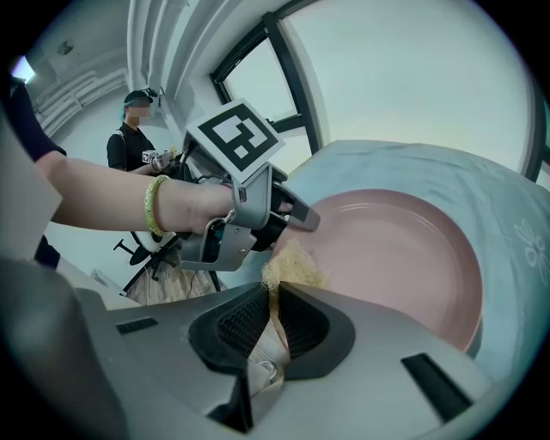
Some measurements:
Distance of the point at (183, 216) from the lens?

About 0.119 m.

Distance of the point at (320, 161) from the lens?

About 0.434 m.

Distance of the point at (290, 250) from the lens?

About 0.137 m.

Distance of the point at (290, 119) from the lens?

About 0.922 m.

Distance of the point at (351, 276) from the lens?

About 0.138 m.

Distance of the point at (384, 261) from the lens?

About 0.132 m.

